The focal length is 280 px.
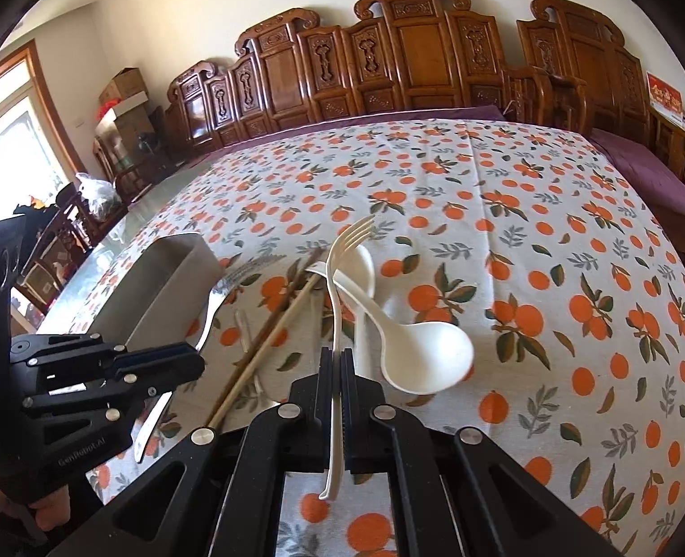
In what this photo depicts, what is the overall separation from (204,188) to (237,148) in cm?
88.9

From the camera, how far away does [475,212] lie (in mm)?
266

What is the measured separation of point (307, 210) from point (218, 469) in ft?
1.058

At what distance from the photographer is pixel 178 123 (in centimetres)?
149.0

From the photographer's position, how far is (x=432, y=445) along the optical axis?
6.2 cm

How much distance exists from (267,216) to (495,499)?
14.95 inches

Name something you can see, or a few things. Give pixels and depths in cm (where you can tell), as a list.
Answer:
- table (561, 211): 23.6 cm
- white plastic fork (333, 267)

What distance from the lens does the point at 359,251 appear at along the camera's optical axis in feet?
0.806

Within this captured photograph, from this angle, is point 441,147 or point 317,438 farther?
point 441,147

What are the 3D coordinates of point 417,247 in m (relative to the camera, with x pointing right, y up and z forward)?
(0.070, 0.029, 0.249)

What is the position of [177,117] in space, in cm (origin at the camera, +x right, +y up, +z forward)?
(-116.0, 116.2, 146.1)

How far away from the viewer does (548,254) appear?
0.667 ft

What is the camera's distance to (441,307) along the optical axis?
0.199 meters

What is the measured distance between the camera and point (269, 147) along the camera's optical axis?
65.1cm

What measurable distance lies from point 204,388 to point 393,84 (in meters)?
1.282

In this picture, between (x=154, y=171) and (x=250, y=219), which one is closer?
(x=250, y=219)

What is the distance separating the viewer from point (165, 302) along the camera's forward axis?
22.0cm

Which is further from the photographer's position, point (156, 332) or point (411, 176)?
point (411, 176)
